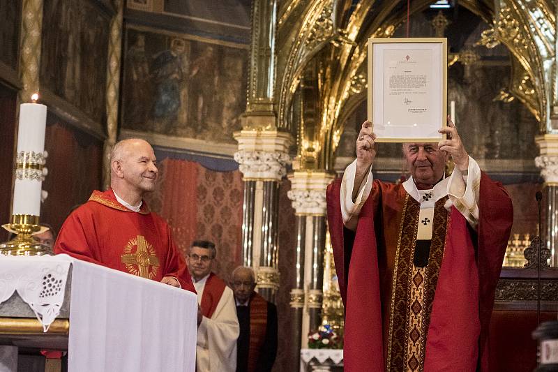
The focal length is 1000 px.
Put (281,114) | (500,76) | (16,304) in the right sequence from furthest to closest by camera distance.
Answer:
(500,76)
(281,114)
(16,304)

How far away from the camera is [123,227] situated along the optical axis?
5.63 metres

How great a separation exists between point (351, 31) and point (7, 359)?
12005mm

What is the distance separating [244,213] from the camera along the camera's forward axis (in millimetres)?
12438

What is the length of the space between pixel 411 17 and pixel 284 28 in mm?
5606

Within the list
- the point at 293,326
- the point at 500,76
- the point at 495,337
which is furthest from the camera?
the point at 500,76

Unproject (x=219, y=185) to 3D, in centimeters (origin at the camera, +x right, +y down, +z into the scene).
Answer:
(-100, -1, 1669)

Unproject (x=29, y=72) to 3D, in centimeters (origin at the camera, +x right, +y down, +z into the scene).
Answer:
(-295, -134, 1183)

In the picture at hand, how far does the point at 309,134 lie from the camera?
16.0 metres

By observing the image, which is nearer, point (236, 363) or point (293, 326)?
point (236, 363)

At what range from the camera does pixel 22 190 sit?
393 cm

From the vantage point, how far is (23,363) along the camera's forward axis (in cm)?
612

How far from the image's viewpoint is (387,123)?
17.3ft

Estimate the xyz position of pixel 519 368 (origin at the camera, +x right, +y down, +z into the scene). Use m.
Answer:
(2.03, 1.54, 8.43)

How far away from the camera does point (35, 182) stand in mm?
3945

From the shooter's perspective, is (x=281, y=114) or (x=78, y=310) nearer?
(x=78, y=310)

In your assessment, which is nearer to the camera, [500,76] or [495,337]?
[495,337]

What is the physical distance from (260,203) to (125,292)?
8.37 m

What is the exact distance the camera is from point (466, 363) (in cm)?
509

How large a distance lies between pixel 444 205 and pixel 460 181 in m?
0.31

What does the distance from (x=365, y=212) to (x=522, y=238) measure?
41.1 ft

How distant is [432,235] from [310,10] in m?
7.60

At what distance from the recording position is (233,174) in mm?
16844
